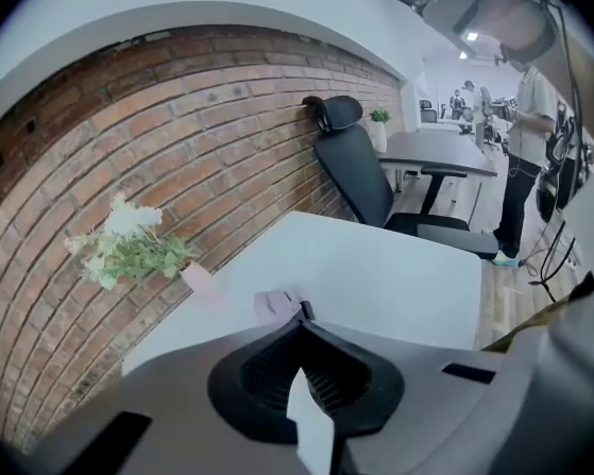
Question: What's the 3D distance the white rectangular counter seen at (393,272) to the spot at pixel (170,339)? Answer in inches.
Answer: 23.3 in

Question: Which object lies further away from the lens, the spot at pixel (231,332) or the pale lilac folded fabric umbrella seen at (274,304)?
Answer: the spot at pixel (231,332)

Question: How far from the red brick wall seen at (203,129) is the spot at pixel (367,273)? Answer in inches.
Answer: 21.9 in

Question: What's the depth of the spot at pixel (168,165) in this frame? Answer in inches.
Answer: 12.8 in

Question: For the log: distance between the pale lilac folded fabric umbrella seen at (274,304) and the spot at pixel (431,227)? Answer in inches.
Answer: 18.7 in

